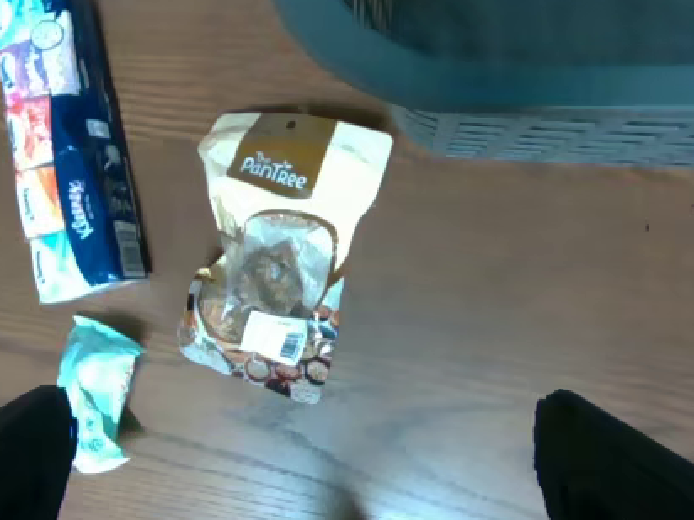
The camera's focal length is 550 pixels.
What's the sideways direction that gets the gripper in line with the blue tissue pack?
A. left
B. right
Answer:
A
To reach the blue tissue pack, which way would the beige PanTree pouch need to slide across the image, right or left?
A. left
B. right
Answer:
A
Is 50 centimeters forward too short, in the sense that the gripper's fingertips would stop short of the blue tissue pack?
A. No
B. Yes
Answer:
A
